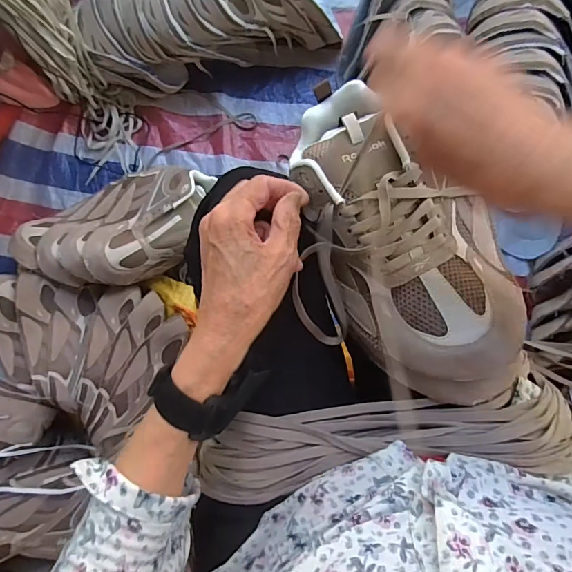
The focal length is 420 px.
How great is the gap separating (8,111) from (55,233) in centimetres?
33.9

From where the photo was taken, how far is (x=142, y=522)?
27.3 centimetres

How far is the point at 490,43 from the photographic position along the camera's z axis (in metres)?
0.676

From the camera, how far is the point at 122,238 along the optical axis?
0.693 m

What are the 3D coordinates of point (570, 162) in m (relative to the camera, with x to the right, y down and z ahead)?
(0.144, -0.063, 0.216)

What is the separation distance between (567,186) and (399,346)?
167mm

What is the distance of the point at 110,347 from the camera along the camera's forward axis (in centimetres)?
71.0

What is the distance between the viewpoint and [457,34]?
2.150 ft

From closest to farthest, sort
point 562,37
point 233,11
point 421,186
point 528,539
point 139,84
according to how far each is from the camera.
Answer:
point 528,539, point 421,186, point 562,37, point 233,11, point 139,84

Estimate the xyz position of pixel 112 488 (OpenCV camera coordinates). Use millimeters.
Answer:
(-111, 128, 274)

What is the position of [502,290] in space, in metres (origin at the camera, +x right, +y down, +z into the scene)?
(0.166, 0.003, 0.331)

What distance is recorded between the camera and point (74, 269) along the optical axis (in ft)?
2.232

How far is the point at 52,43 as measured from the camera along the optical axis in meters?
0.710

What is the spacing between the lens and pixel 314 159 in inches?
13.58

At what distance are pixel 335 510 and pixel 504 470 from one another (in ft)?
0.437

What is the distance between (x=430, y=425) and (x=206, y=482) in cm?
20.2

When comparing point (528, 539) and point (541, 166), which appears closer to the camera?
point (541, 166)

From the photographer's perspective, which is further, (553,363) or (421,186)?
(553,363)

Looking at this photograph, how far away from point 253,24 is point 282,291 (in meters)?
0.649

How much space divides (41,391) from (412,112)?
27.63 inches

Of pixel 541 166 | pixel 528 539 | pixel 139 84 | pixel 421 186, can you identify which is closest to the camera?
pixel 541 166

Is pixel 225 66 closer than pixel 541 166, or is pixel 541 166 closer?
pixel 541 166

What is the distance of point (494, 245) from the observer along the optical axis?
0.360 metres
